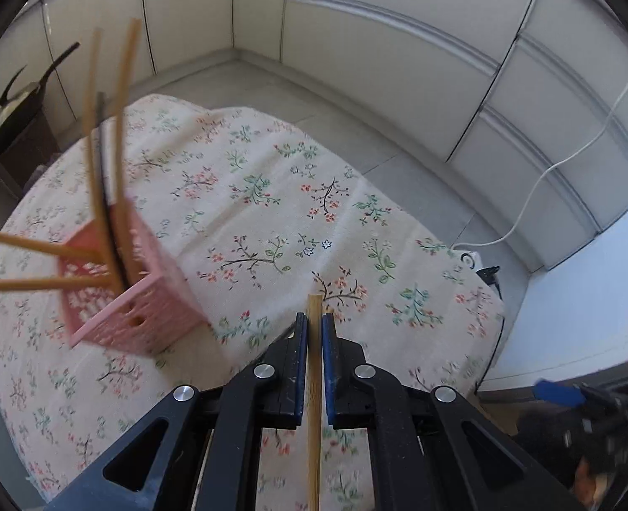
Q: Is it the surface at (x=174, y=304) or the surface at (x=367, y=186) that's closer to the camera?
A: the surface at (x=174, y=304)
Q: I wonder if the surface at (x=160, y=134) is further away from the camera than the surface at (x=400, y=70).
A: nope
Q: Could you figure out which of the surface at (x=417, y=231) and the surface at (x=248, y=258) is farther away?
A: the surface at (x=417, y=231)
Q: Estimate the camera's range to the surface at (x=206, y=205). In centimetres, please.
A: 25.0 centimeters
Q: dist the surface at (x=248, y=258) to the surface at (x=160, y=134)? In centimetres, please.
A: 23.9 centimeters
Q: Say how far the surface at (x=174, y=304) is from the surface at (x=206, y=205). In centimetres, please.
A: 13.6 centimeters
